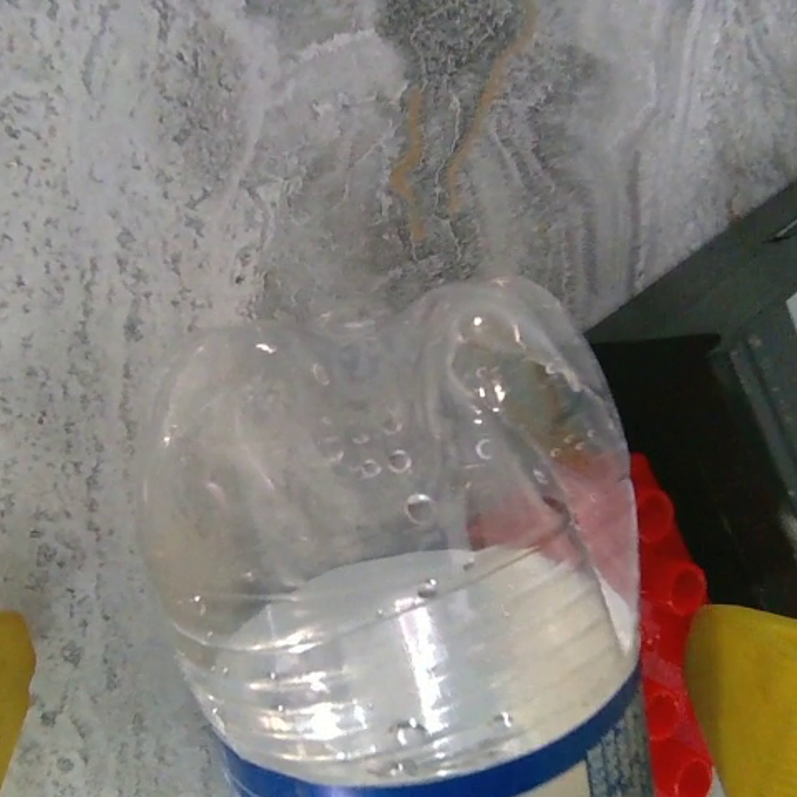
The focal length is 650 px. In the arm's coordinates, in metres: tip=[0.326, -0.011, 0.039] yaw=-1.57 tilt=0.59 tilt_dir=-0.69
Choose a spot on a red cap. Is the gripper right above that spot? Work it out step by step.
Red cap: at (660, 664)
Spot straight below the gripper: (352, 644)
Offset right in the picture ≈ 0.061 m
Offset up in the picture ≈ -0.013 m
Picture right, in the arm's axes = (cos(yaw), sin(yaw)) = (cos(-1.57), sin(-1.57)) = (0.001, -1.000)
Picture up, in the arm's axes = (-sin(yaw), cos(yaw)) = (1.000, 0.001)
Move = offset right × picture right + offset up × picture up = 0.061 × (0.001, -1.000) + (-0.013) × (1.000, 0.001) = (-0.013, -0.061) m
New position = tip + move = (0.326, -0.011) + (-0.013, -0.061) = (0.313, -0.072) m
Distance to move = √((-0.013)² + (-0.061)²) = 0.062 m
Lined up (within 0.02 m)? 0.062 ≥ 0.02, so no
